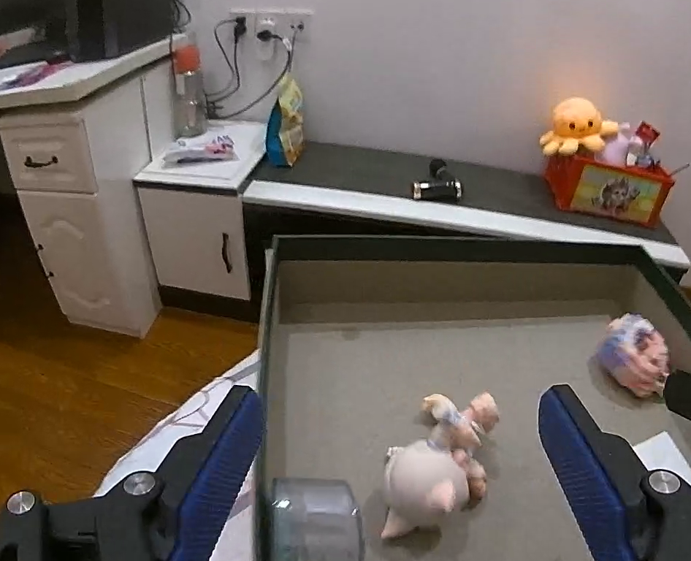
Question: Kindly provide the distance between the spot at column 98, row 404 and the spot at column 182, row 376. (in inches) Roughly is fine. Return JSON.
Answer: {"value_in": 10}

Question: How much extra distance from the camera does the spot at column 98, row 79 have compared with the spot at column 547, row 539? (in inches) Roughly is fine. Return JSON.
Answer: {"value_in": 24}

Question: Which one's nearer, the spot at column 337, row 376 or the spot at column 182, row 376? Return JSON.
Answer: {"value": "spot at column 337, row 376"}

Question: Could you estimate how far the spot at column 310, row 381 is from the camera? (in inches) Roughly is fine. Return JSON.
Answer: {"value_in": 10}

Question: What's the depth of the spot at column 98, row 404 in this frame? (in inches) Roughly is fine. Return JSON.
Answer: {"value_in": 40}

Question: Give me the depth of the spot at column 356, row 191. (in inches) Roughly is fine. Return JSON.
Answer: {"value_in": 42}

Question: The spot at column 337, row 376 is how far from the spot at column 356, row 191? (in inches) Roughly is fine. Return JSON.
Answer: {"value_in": 33}

